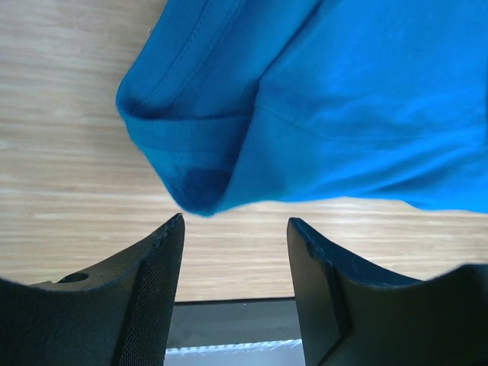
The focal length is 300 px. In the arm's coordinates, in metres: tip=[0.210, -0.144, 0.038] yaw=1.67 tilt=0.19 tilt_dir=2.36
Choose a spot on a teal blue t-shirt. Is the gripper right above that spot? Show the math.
Teal blue t-shirt: at (282, 101)
Going straight down, the gripper lands at: (234, 201)
Gap right in the picture: about 0.023 m
Gap up in the picture: about 0.053 m
Picture right, in the arm's axes = (cos(yaw), sin(yaw)) = (cos(1.67), sin(1.67)) = (-0.099, 0.995)
Picture up, in the arm's axes = (-sin(yaw), cos(yaw)) = (-0.995, -0.099)
Move = gap right * picture right + gap up * picture up = 0.023 * (-0.099, 0.995) + 0.053 * (-0.995, -0.099) = (-0.055, 0.018) m
New position = tip + move = (0.210, -0.144) + (-0.055, 0.018) = (0.155, -0.126) m
Length of the move = sqrt((-0.055)^2 + 0.018^2) = 0.058 m
Lined up (within 0.02 m)? 0.058 >= 0.02, so no
